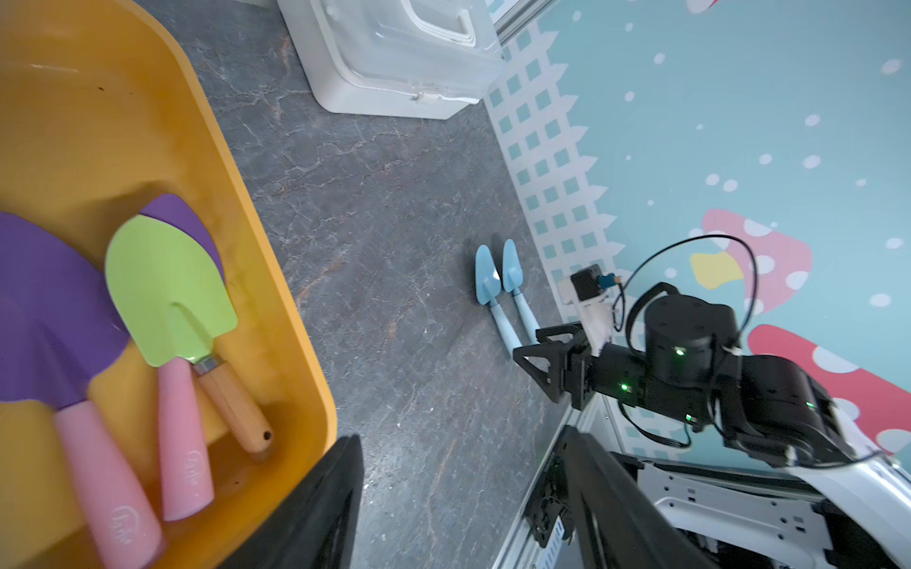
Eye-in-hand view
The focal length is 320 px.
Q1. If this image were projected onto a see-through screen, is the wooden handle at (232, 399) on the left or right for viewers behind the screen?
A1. right

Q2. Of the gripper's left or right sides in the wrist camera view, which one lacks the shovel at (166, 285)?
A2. right

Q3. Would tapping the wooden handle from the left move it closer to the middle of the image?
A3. yes

